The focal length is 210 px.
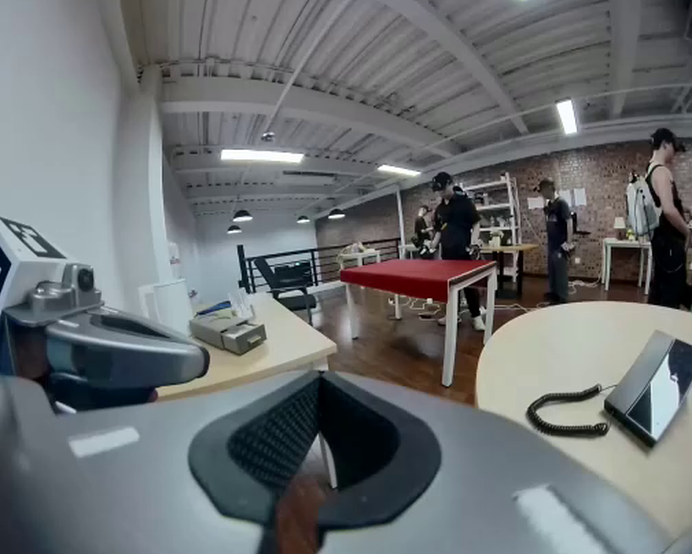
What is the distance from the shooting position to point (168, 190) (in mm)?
2586

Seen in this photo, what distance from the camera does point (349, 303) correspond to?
2.106 meters

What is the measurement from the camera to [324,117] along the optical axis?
7.109 ft

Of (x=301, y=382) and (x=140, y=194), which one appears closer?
(x=301, y=382)

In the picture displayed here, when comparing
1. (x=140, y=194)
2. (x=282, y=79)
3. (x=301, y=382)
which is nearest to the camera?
(x=301, y=382)

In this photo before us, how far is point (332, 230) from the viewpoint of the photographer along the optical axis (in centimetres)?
633.6

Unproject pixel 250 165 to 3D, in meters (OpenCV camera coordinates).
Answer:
(-1.750, -2.087, 3.308)

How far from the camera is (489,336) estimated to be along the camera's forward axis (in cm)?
162.1

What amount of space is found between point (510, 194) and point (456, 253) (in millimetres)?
2505

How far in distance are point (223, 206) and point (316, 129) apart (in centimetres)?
337.8

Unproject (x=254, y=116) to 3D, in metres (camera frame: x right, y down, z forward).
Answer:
(-1.207, -2.215, 2.215)

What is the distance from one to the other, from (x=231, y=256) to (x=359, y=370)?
475.5 cm

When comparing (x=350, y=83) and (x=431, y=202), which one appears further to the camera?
(x=431, y=202)

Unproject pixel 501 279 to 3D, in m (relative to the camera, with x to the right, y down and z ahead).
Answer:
(2.537, 0.061, 2.996)

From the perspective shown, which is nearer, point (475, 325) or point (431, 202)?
point (475, 325)

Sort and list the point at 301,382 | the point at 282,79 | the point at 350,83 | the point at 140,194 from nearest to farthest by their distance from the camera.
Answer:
the point at 301,382
the point at 140,194
the point at 282,79
the point at 350,83

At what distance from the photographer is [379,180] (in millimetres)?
5310

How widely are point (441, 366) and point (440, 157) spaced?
452.5 cm

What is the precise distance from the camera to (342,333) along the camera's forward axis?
2.353m

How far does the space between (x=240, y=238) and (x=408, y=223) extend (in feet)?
14.503

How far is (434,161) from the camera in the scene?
4.255 m

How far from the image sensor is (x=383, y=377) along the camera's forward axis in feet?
4.925

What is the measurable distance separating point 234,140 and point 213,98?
1514mm
